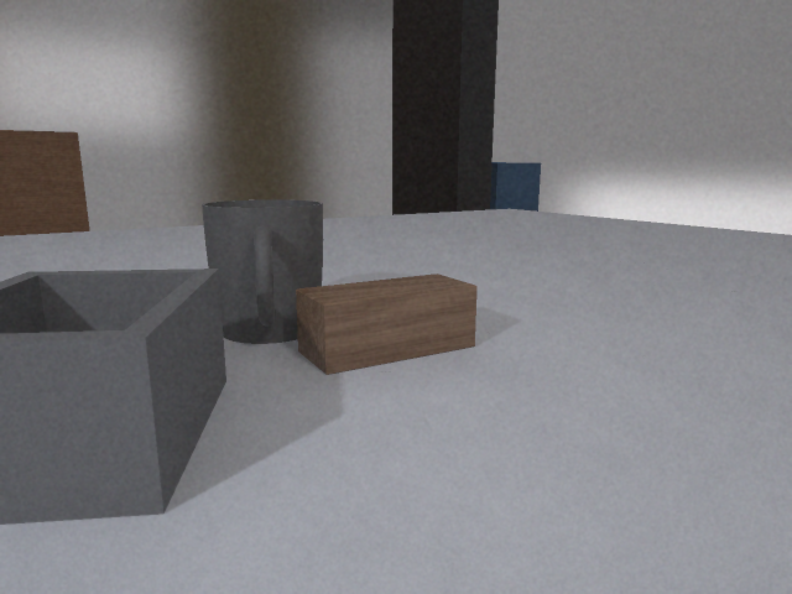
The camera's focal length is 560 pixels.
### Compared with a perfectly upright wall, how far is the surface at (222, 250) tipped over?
About 2 deg

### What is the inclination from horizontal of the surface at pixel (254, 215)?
About 90 deg

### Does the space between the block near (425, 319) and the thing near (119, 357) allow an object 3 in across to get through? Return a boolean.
False

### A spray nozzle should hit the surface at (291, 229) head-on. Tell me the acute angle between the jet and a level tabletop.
About 1 deg

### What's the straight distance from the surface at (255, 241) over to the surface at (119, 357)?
About 6 in

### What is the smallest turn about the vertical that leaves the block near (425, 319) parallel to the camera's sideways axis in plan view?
About 30 deg

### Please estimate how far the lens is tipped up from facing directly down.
About 77 deg

